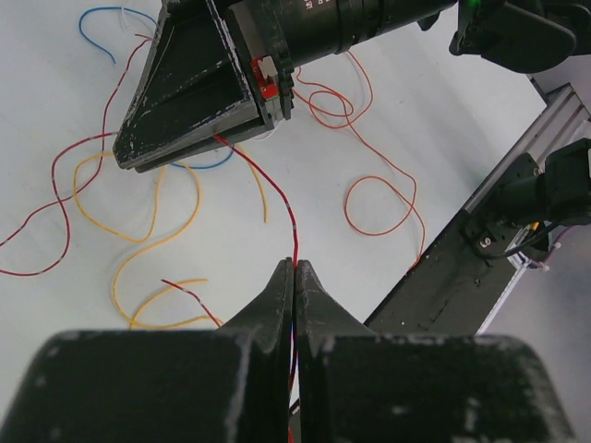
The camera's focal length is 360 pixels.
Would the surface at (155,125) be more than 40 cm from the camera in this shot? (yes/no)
No.
